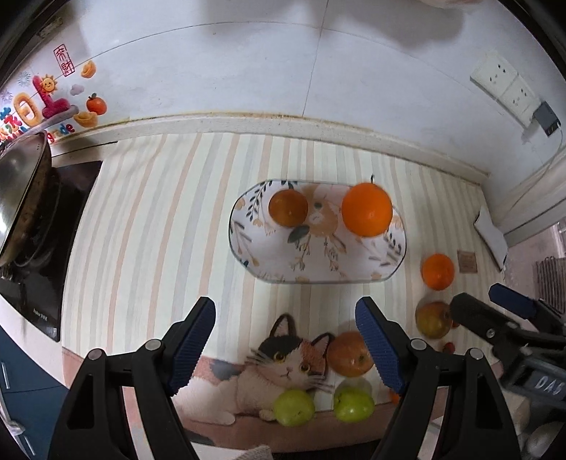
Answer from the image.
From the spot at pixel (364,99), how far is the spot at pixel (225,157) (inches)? 10.5 in
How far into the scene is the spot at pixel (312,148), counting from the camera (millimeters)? 402 mm
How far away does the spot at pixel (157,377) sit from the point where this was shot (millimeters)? 52 mm
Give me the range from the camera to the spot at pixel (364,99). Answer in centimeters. 31.8 cm
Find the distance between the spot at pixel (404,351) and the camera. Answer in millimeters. 67 mm
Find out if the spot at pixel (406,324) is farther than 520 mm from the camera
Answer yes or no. no
